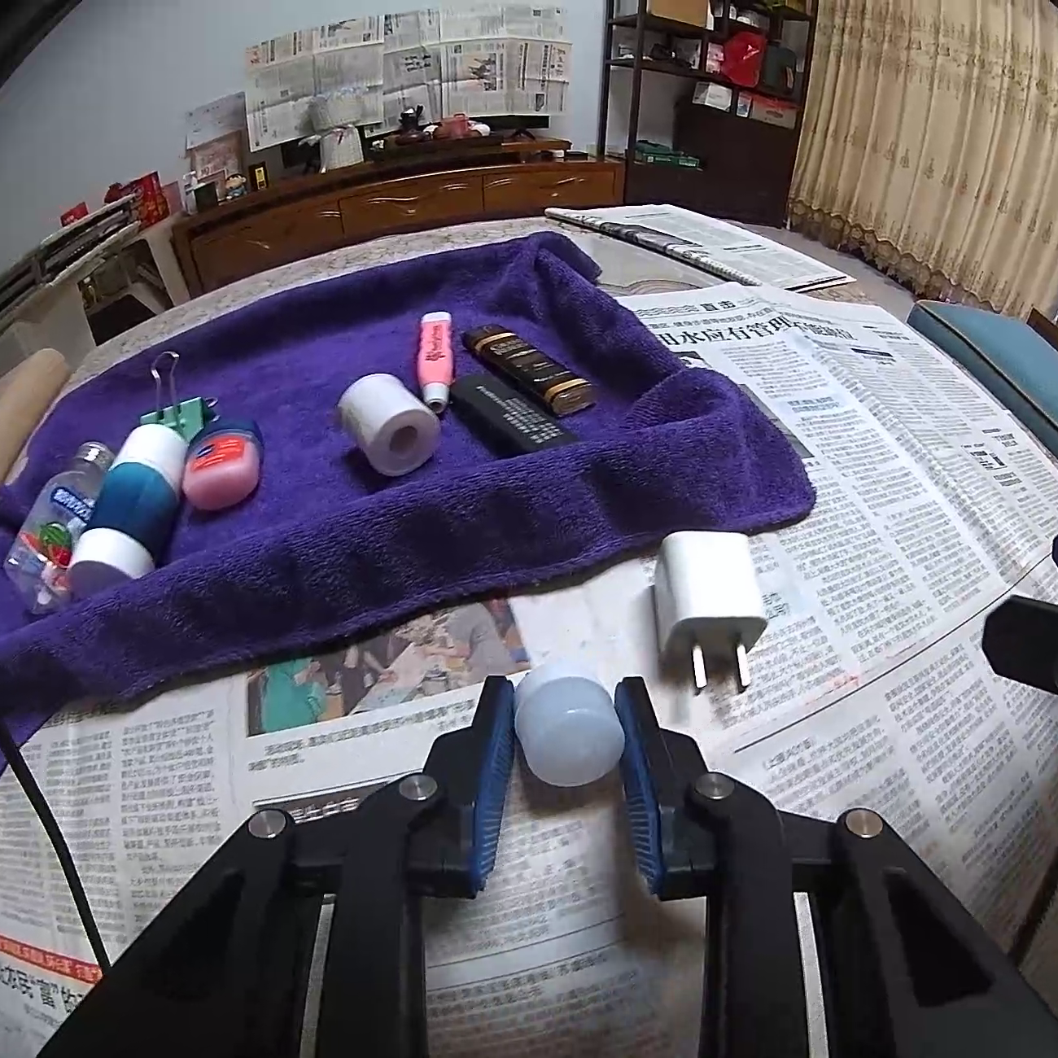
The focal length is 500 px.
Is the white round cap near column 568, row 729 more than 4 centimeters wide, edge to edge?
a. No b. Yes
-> a.
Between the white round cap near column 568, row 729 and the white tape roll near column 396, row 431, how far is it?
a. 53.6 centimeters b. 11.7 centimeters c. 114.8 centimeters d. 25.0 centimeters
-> b.
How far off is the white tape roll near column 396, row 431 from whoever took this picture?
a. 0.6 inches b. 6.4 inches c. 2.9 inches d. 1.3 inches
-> b.
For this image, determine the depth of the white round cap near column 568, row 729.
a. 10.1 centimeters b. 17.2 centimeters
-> a.
